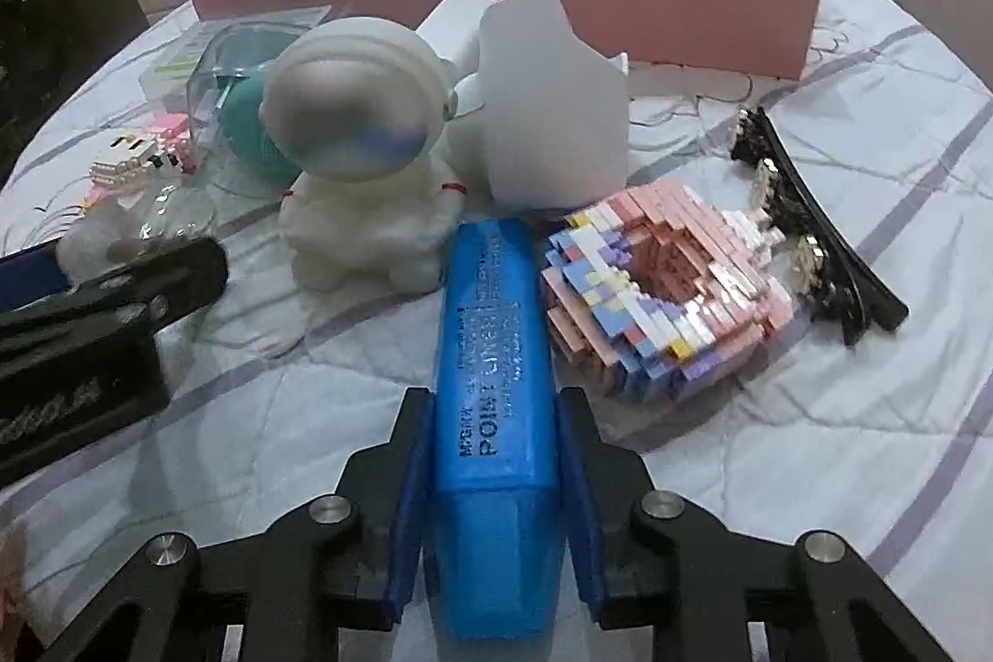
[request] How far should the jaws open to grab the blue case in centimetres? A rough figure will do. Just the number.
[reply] 2
